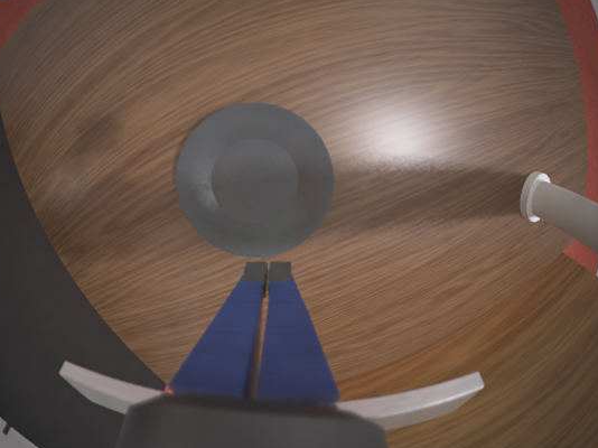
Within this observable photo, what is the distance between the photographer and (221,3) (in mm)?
192

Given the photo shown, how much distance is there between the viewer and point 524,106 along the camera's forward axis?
25.8 cm

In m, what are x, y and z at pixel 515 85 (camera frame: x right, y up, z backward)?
(0.340, 0.215, -0.245)

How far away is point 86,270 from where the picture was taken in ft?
0.954

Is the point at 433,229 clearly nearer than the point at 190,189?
No

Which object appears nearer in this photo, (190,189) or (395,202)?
(190,189)

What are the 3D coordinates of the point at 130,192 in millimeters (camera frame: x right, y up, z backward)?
(-207, 40, -259)

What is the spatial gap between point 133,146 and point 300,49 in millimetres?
218

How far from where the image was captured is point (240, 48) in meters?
0.216

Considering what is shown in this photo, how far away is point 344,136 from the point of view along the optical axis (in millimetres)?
262

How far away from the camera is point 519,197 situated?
31.5 centimetres

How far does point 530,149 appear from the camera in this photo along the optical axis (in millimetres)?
285

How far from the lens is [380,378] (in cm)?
48.5

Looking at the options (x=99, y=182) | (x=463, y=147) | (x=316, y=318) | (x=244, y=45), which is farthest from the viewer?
(x=316, y=318)

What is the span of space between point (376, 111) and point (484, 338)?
0.561 m

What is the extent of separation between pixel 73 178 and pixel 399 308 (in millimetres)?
522

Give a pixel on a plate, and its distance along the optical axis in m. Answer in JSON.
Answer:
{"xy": [254, 179], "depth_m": 0.267}

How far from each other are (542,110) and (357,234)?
1.375ft
